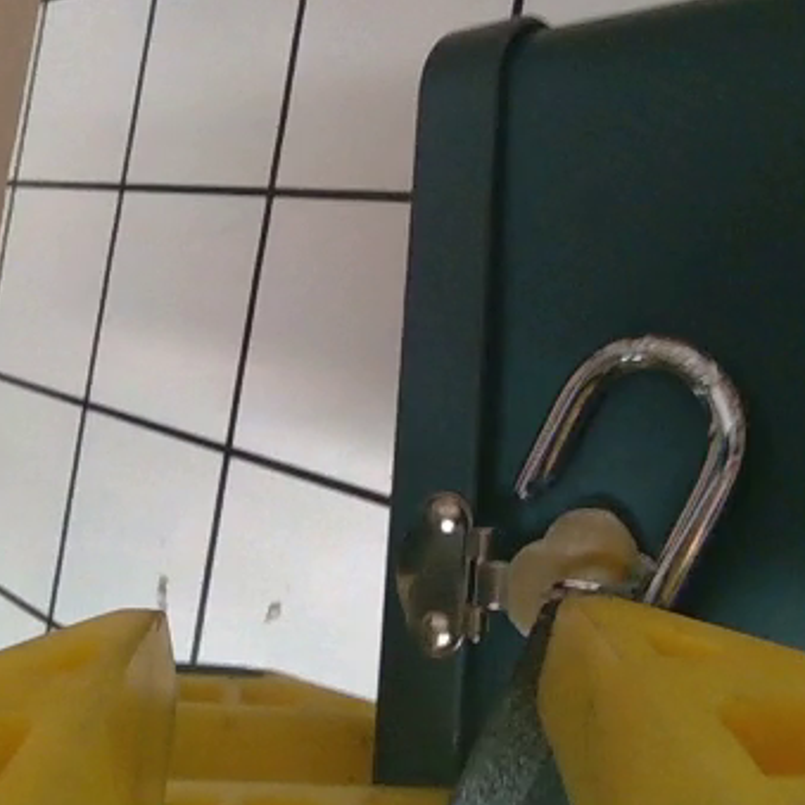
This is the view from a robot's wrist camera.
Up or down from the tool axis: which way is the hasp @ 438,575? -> Down.
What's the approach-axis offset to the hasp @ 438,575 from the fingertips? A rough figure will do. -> 34 mm.
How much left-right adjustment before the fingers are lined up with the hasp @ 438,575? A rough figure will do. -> 11 mm right.
